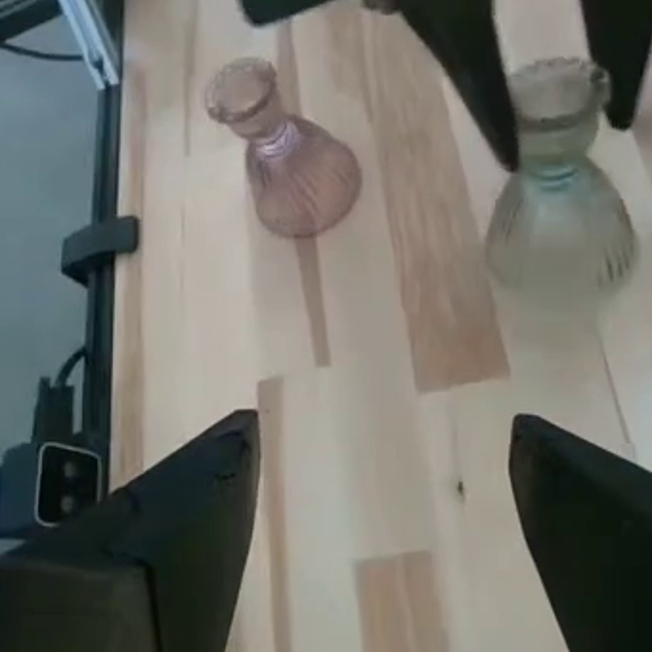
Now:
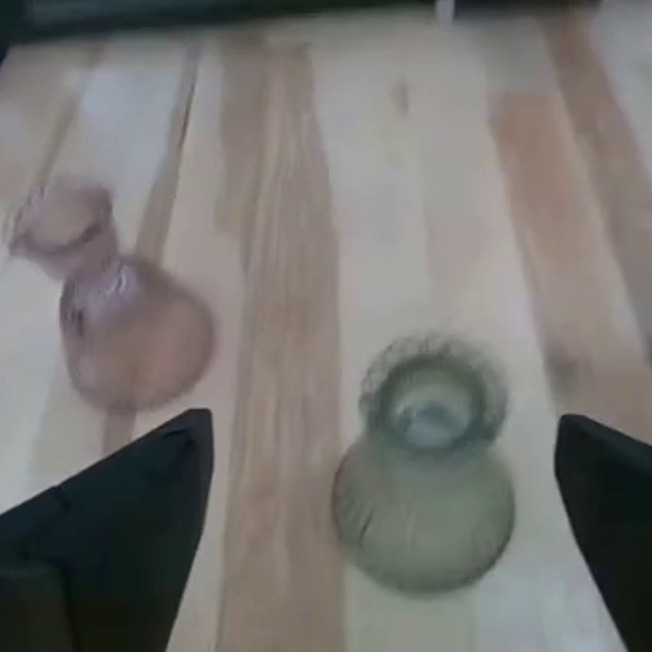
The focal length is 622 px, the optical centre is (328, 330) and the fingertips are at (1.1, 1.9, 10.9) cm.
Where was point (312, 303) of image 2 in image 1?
[429, 125]
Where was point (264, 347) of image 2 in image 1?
[399, 169]
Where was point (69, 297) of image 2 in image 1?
[253, 153]
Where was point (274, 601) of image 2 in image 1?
[447, 332]
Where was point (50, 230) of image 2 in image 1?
[235, 102]
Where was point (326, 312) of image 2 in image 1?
[441, 129]
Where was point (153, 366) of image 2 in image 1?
[319, 200]
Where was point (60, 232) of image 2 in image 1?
[242, 103]
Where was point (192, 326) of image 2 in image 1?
[342, 163]
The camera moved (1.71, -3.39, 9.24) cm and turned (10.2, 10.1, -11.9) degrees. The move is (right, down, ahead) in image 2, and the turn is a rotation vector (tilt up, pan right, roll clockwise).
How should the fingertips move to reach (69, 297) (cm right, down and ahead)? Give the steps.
Match in image 1: (253, 153)
Lens distortion: small
Without the rotation = (253, 153) rotated by (-10.2, -10.1, 11.9) degrees = (171, 241)
Disparity in x = 171 - 69 = 102 px
Pixels from centre = 171 - 328 = -157 px
Depth = (focal length * move right - pixels from centre * move ahead) / disparity = (622 * 1.71 - (-157) * 9.24) / 102 = (1063.62 - (-1450.68)) / 102 = 2514.3 / 102 = 24.7 cm
Right of the camera = (x - centre x) * depth / focal length = (69 - 328) * 24.7 / 622 = -10.3 cm
Down from the camera = (y - centre y) * depth / focal length = (297 - 330) * 24.7 / 622 = -1.3 cm
From the fingertips = (right, down, depth) - fingertips = (-10.3, -1.3, 24.7) - (1.1, 1.9, 10.9) = (-11.4, -3.2, 13.8) cm
Would closing now pinch that exact spot? no
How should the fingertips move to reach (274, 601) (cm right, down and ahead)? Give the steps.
Match in image 1: (447, 332)
Lens distortion: small
Without the rotation = (447, 332) rotated by (-10.2, -10.1, 11.9) degrees = (323, 456)
Disparity in y = 456 - 601 = -145 px
Pixels from centre = 456 - 330 = 126 px
Depth = (focal length * move down - pixels from centre * move ahead) / disparity = (622 * (-3.39) - 126 * 9.24) / (-145) = (-2108.58 - 1164.24) / (-145) = -3272.82 / (-145) = 22.6 cm
Right of the camera = (x - centre x) * depth / focal length = (274 - 328) * 22.6 / 622 = -2.0 cm
Down from the camera = (y - centre y) * depth / focal length = (601 - 330) * 22.6 / 622 = 9.8 cm
From the fingertips = (right, down, depth) - fingertips = (-2.0, 9.8, 22.6) - (1.1, 1.9, 10.9) = (-3.1, 7.9, 11.7) cm
Would closing now pinch that exact spot? no
